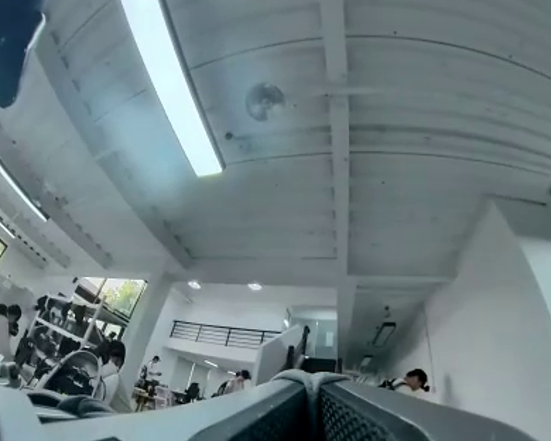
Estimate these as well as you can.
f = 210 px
Prompt: I want to know how far the surface at (286,130) is from the surface at (250,200). Tell me briefly.
Response: That's roughly 0.73 m.

Prompt: Say the depth of the surface at (250,200). Tell me briefly.
Response: Around 2.00 m.

Prompt: Estimate depth: the surface at (442,239). Tell me briefly.
Response: The depth is 1.73 m.

Prompt: Between the surface at (474,150) and the surface at (441,304), how far is it? Tell me briefly.
Response: I get 1.84 m.

Prompt: dist the surface at (249,143) to the surface at (310,156)? Tell me briefly.
Response: Best guess: 0.45 m.

Prompt: what is distance of the surface at (286,130) to the camera
Tell me briefly.
Response: It's 1.49 m away.

